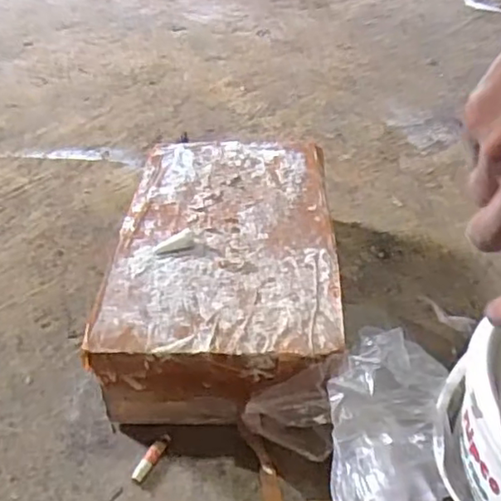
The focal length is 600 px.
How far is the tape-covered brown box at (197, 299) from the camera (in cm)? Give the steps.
Endpoints: (213, 141), (213, 424)
Physical size: about 25.0 cm
Size in pixels = 424 - 141 = 283 px
Depth = focal length * physical size / size in pixels = 600 * 25.0 / 283 = 53.0 cm
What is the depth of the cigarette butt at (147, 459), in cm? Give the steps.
Endpoints: (164, 439), (134, 482)
Physical size: about 3.8 cm
Size in pixels = sqrt((164 - 134)^2 + (482 - 439)^2) = 52 px
Depth = focal length * physical size / size in pixels = 600 * 3.8 / 52 = 43.8 cm
